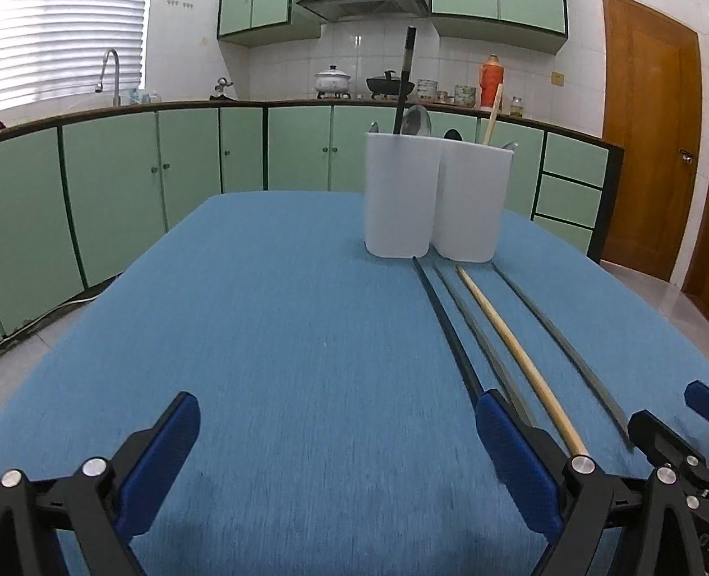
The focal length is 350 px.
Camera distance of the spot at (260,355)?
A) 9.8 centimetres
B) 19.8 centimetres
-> B
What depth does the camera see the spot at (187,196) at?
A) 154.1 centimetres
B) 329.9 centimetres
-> A
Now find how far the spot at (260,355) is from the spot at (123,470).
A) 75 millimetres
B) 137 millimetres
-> B
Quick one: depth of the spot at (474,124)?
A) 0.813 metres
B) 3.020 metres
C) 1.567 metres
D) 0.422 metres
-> C
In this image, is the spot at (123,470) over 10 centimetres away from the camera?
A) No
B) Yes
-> A
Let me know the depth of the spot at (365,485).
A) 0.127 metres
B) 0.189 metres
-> A
